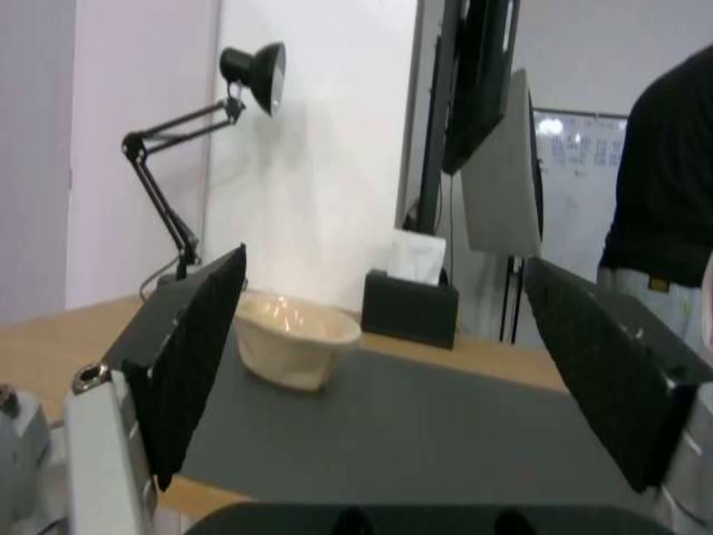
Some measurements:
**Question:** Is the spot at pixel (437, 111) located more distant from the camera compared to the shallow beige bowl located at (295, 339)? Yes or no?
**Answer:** yes

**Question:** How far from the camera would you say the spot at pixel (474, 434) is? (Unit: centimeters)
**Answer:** 44.1 centimeters

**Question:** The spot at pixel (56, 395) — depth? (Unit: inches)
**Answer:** 14.9 inches

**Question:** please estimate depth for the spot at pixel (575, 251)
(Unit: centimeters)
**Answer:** 262.9 centimeters

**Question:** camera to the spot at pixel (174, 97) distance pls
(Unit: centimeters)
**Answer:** 98.4 centimeters

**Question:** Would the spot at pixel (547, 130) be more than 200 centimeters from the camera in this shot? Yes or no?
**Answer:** yes

